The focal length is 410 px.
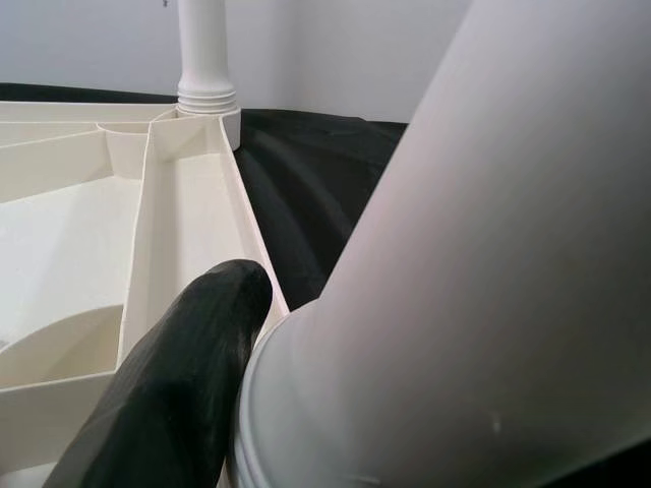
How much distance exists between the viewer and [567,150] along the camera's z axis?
1.92 inches

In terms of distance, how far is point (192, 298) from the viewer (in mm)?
75

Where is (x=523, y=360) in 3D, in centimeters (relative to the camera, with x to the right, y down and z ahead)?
(2.9, 1.7, 6.0)

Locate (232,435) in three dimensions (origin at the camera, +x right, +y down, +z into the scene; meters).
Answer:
(-0.015, 0.030, 0.063)

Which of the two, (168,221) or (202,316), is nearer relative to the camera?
(202,316)

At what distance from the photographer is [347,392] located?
0.219 feet

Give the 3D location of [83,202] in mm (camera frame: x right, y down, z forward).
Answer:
(-174, -29, 289)

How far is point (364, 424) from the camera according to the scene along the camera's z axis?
0.224 feet

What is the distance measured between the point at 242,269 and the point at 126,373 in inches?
1.30

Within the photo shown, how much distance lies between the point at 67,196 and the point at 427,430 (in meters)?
0.310

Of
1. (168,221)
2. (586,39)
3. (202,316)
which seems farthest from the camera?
(168,221)

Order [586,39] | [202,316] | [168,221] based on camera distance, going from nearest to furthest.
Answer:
[586,39] → [202,316] → [168,221]

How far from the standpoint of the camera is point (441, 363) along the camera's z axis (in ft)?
0.206

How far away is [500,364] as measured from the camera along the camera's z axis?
0.061m

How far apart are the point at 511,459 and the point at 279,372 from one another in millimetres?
42

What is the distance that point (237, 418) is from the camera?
64 mm

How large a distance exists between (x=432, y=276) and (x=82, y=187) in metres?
0.320

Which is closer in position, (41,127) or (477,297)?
(477,297)

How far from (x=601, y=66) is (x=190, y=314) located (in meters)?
0.067

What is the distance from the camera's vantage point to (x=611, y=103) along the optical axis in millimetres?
46

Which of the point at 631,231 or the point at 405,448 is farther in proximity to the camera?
the point at 405,448

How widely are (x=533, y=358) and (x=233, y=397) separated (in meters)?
0.046

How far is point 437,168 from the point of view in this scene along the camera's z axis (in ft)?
0.181
